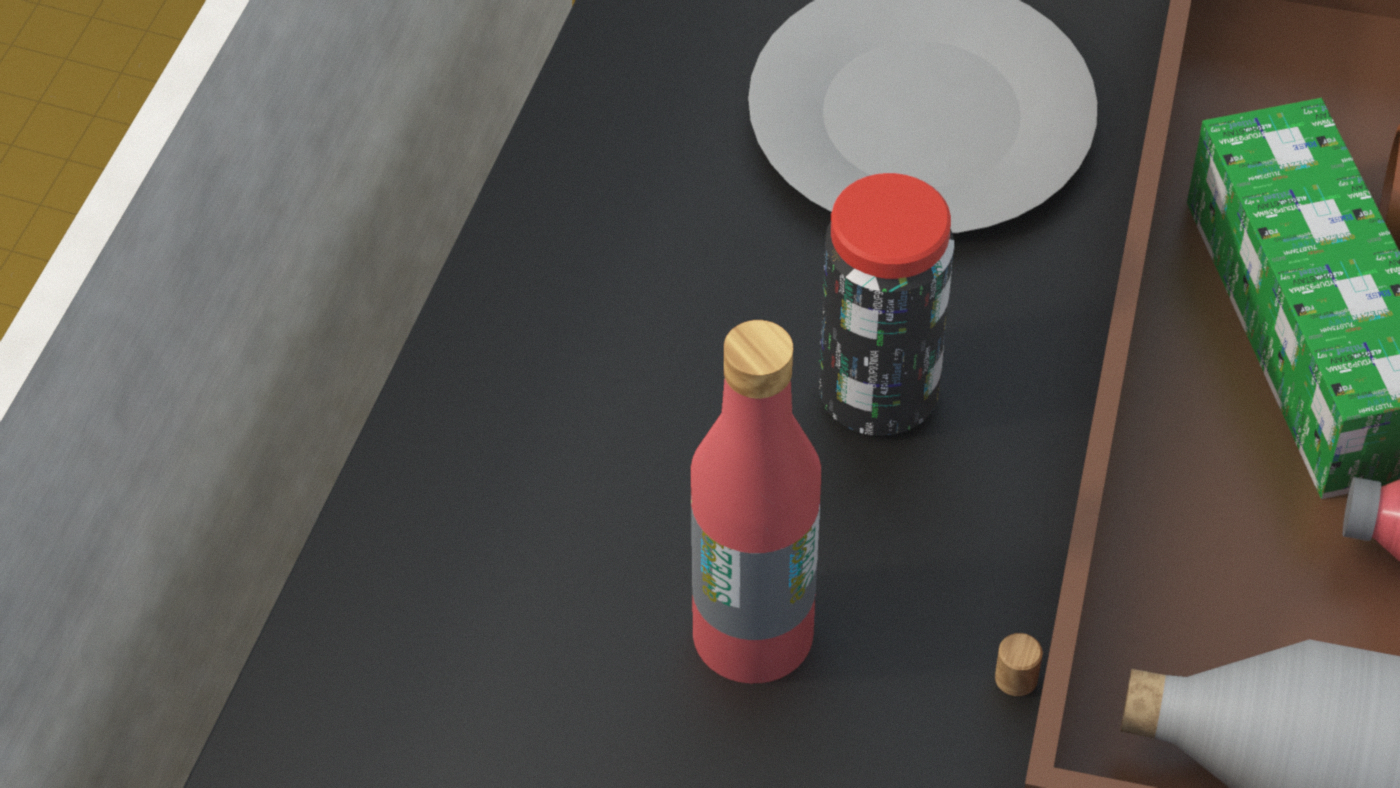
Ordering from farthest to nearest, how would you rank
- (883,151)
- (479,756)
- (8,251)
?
(8,251) > (883,151) > (479,756)

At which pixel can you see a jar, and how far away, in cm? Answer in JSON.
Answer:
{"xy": [885, 303], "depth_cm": 143.9}

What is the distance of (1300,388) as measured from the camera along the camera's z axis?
150.2 centimetres

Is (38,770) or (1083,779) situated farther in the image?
(38,770)

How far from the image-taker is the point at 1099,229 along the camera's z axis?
161.8 centimetres

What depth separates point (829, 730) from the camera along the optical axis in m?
1.428

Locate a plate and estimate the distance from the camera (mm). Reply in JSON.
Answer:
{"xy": [925, 102], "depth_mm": 1669}

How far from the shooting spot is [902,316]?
144.8cm

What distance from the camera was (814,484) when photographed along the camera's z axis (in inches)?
52.85

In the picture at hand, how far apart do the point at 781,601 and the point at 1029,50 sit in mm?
442

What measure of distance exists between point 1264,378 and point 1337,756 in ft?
0.930

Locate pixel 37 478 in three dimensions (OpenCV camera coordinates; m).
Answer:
(-0.306, 0.039, 1.358)

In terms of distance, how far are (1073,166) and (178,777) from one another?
0.606 m

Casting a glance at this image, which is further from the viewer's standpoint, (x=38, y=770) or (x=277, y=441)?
(x=277, y=441)

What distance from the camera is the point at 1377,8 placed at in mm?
1706

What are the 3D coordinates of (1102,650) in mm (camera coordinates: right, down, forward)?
(199, 127, 1451)

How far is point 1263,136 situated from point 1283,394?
141mm

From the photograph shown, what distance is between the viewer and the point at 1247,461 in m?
1.520

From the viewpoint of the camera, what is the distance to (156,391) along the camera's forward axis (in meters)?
1.472
